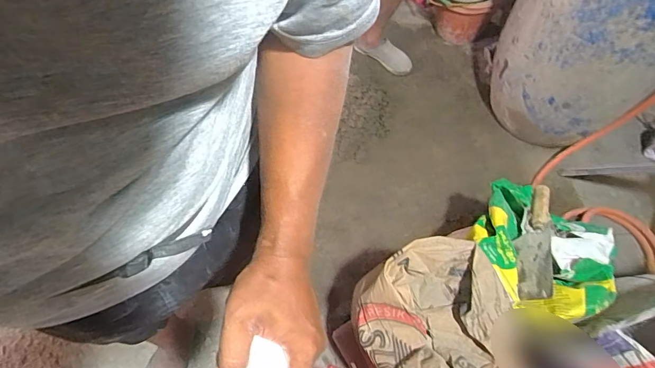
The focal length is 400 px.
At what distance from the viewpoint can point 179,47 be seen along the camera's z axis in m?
0.160

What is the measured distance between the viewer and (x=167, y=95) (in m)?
0.181

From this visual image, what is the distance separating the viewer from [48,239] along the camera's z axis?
0.189m

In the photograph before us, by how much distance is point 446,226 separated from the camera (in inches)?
48.93

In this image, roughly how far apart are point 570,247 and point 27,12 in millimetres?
915

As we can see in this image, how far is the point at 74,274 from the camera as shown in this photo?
0.228m

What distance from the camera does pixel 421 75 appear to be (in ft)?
5.287

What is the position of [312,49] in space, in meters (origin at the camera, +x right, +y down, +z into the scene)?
(-0.012, -0.109, 0.325)

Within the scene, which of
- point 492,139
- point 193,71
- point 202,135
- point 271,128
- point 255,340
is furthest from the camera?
point 492,139

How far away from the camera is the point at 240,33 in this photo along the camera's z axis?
17.6 centimetres

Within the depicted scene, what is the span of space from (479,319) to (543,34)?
0.779 metres

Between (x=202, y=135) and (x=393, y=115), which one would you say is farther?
(x=393, y=115)

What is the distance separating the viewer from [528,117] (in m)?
1.234

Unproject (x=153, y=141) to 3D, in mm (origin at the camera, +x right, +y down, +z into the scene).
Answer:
(-91, -22, 210)

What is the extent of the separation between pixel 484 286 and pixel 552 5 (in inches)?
29.17

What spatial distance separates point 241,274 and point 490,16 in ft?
5.628

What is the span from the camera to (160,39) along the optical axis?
0.153 meters

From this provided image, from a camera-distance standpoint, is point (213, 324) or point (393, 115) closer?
point (213, 324)

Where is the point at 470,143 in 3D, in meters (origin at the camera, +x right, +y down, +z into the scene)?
(0.506, -0.143, 1.416)

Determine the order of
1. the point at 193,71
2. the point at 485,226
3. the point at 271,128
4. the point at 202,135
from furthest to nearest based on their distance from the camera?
the point at 485,226 → the point at 271,128 → the point at 202,135 → the point at 193,71

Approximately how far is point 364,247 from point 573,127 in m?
0.701

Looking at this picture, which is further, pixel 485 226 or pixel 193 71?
pixel 485 226

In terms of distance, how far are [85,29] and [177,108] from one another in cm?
8.1
